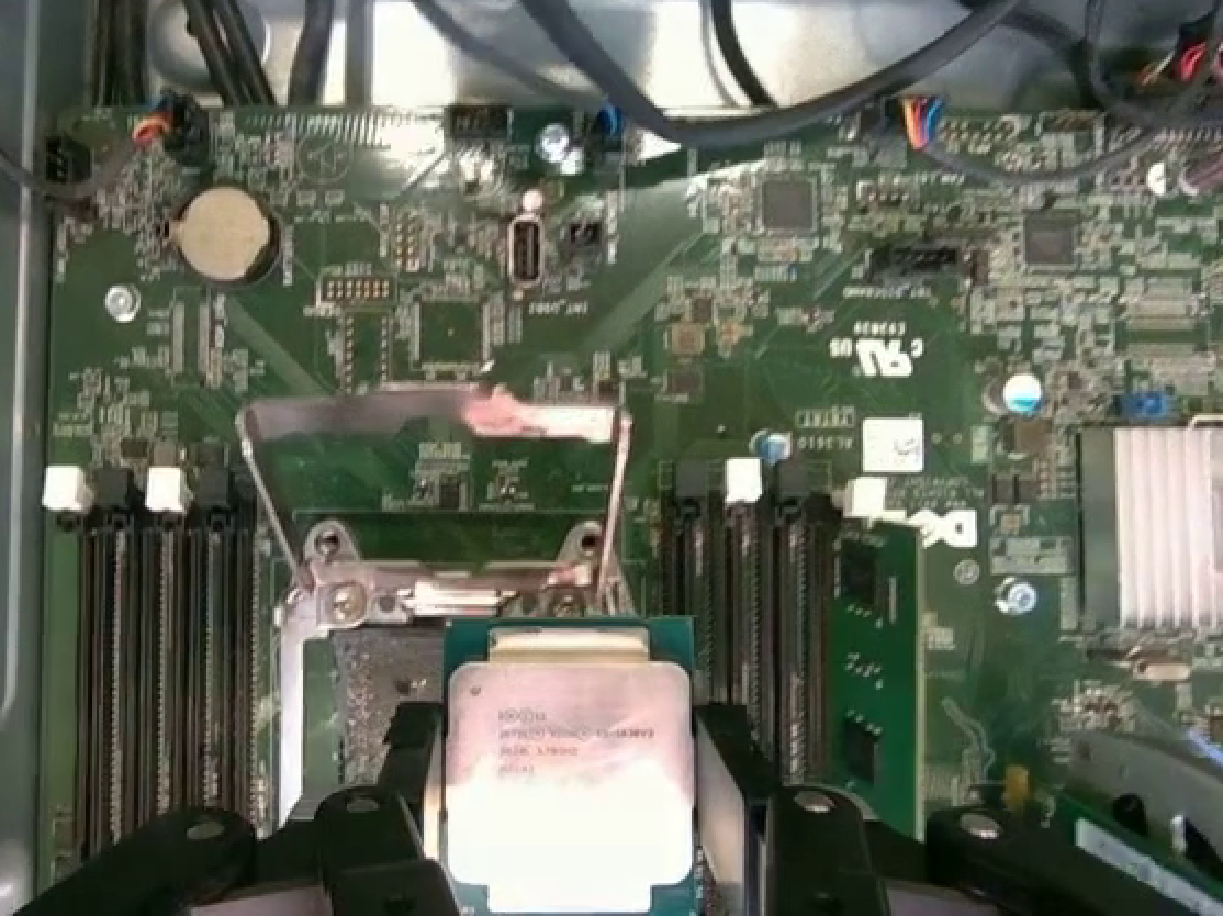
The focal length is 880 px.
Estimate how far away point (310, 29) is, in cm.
20.8
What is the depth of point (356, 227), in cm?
19.1
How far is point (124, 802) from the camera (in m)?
0.18
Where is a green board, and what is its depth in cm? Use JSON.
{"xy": [725, 295], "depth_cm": 19.1}
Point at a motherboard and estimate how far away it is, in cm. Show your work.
Position in the image: (861, 409)
Edges: (47, 496), (1210, 475)
Size in the image = sqrt((1210 - 47)**2 + (496 - 475)**2) = 1163 px
Physical size ~ 23.7 cm
Depth = focal length * physical size / size in the image = 880 * 23.7 / 1163 = 17.9 cm
